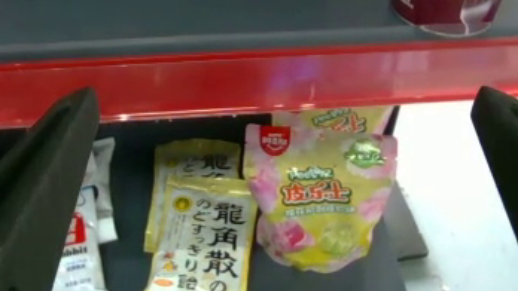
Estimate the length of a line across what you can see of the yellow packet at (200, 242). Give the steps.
Actual span ≈ 12.4 cm
Opposite edges: (161, 238), (251, 249)
Span in pixels = sqrt((251 - 161)^2 + (249 - 238)^2) = 91 px
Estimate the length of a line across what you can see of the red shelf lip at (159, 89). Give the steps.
Actual span ≈ 4.1 cm
Opposite edges: (158, 54), (161, 118)
Span in pixels = sqrt((161 - 158)^2 + (118 - 54)^2) = 64 px
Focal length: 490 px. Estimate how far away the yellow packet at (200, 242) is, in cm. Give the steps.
Depth = focal length * actual span / span in pixels = 490 * 12.4 / 91 = 66.8 cm
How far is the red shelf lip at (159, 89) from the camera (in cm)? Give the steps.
Depth = focal length * actual span / span in pixels = 490 * 4.1 / 64 = 31.4 cm
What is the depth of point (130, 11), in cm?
33.3
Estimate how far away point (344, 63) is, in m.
0.312
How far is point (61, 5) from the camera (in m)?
0.339
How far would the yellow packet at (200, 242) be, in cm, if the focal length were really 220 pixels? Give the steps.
Depth = focal length * actual span / span in pixels = 220 * 12.4 / 91 = 30.0 cm
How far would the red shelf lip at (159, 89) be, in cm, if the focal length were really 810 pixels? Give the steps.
Depth = focal length * actual span / span in pixels = 810 * 4.1 / 64 = 51.9 cm
